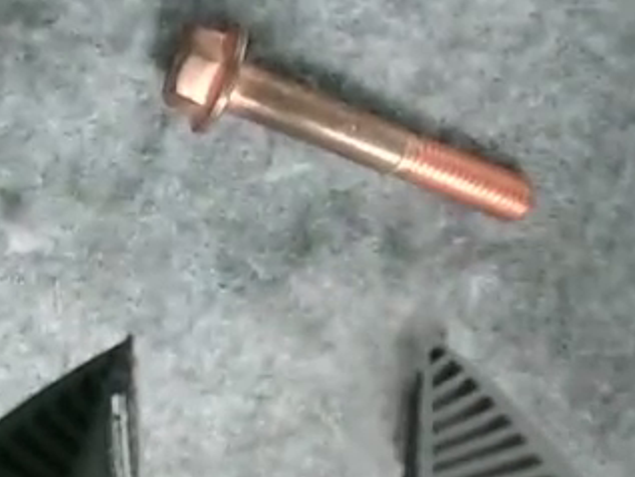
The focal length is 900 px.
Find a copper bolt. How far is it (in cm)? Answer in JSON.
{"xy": [345, 131], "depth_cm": 16.3}
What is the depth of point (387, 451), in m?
0.187
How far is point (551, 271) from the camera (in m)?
0.177
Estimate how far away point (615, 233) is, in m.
0.176
